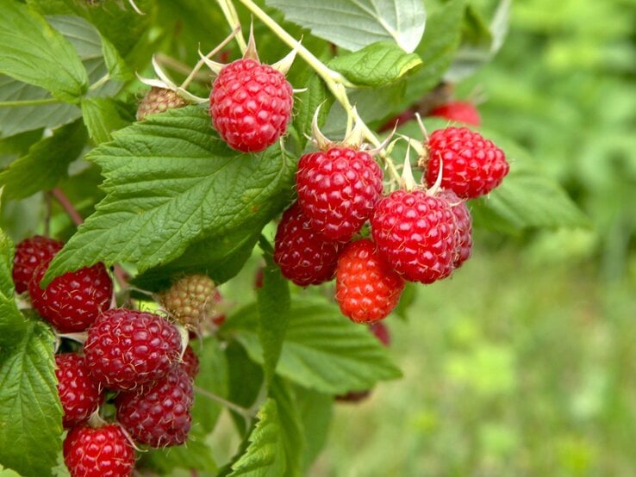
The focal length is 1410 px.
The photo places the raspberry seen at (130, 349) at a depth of 30.3cm.
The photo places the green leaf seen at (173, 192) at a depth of 31.0cm.
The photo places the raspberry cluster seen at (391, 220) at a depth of 29.8cm.
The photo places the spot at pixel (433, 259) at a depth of 30.0cm.
